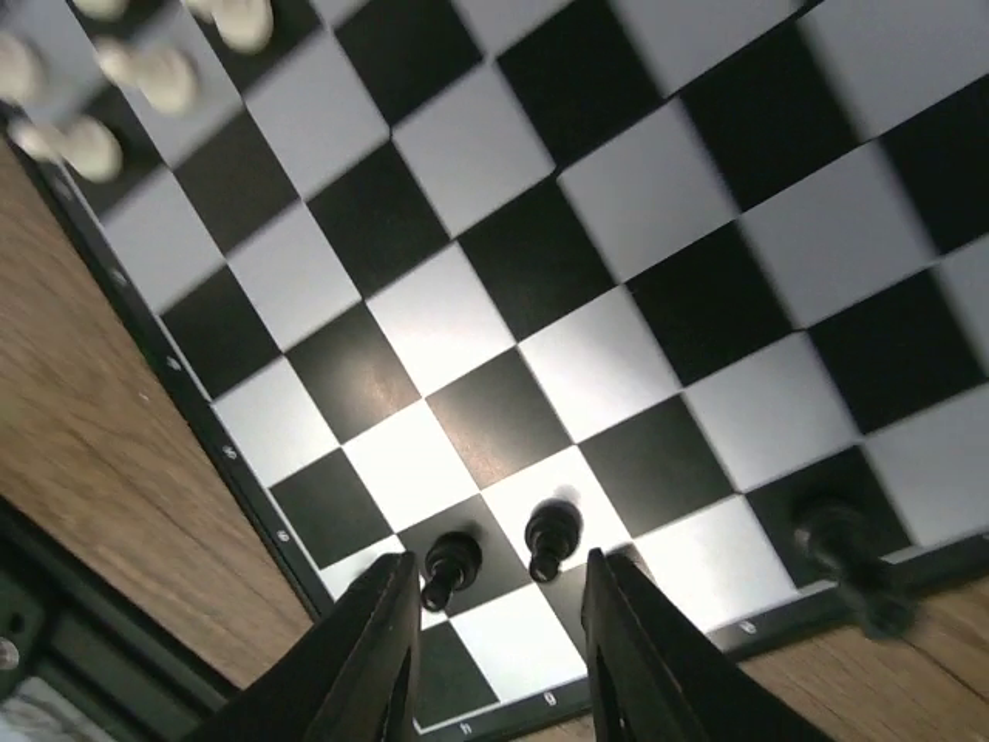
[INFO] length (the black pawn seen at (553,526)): 2 cm
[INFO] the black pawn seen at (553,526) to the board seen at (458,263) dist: 8 cm
